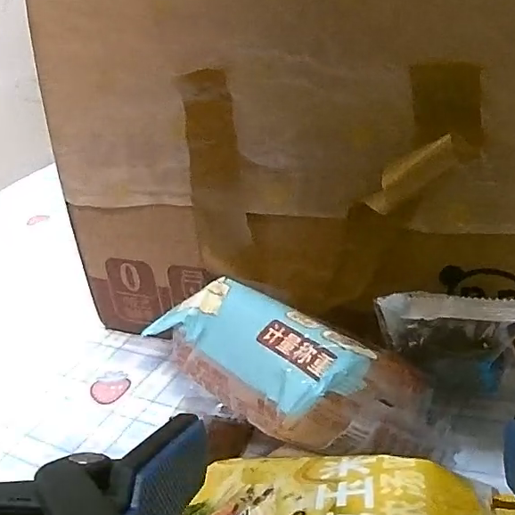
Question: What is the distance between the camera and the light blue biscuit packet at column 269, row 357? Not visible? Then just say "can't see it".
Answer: 9.2 in

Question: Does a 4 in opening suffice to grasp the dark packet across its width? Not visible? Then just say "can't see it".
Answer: yep

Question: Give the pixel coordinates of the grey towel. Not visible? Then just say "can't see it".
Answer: can't see it

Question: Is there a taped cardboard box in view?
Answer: yep

